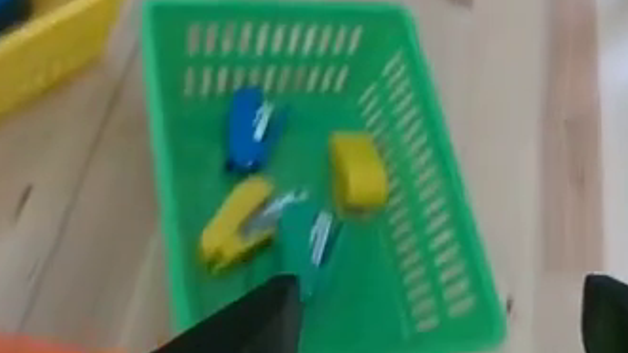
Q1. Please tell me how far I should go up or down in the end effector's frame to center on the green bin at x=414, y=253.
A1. It's 2.3 inches down.

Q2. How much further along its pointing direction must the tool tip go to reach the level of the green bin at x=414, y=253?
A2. 5.7 inches or so.

